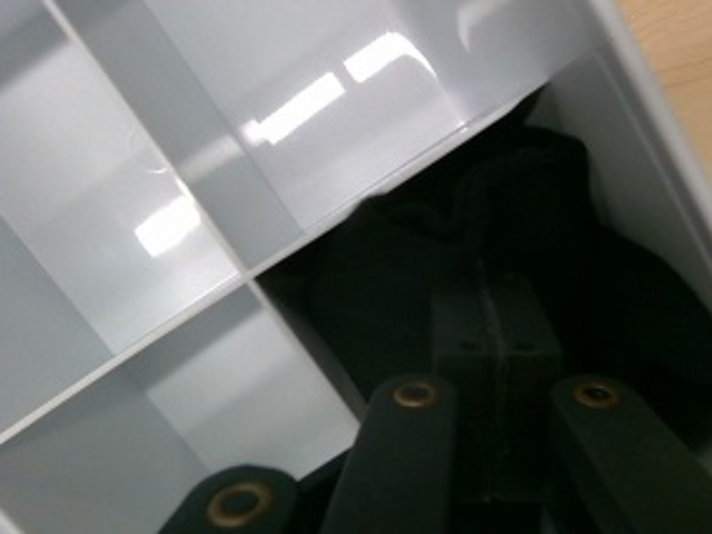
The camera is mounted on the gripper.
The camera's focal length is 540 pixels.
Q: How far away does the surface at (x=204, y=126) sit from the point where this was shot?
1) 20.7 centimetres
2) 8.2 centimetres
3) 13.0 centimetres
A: 3
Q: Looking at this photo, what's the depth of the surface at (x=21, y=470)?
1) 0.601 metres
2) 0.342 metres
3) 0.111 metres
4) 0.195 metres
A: 3
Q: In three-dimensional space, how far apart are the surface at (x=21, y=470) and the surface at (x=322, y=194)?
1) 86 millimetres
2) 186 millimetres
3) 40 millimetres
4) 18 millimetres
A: 1
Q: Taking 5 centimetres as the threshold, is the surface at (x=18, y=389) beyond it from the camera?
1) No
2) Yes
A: 2
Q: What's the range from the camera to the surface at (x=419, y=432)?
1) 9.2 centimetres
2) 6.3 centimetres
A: 2
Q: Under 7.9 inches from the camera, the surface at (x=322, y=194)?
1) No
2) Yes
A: 2
